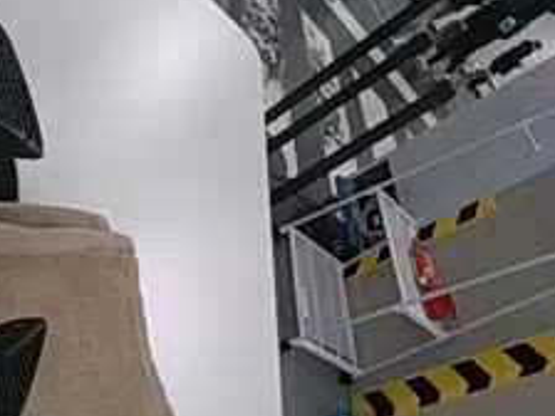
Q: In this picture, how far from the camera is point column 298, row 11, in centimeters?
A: about 446.8 cm
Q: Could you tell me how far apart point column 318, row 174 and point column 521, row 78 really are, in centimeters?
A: about 100.9 cm
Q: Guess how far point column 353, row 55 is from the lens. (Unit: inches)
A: about 81.0 in
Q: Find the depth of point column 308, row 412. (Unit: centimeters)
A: about 191.8 cm
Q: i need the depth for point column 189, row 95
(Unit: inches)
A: about 23.8 in
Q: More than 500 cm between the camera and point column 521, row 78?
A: no
